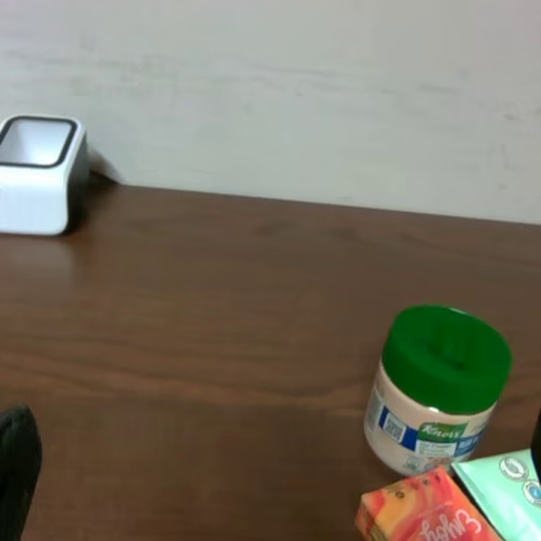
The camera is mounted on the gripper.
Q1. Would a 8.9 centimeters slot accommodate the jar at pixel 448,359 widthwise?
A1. yep

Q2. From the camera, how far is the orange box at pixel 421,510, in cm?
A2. The depth is 24 centimeters.

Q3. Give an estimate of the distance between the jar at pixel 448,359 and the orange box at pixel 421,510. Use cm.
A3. I get 7 centimeters.

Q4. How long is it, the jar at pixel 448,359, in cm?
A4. My estimate is 10 centimeters.

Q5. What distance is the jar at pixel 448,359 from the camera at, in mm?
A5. Close to 254 millimeters.

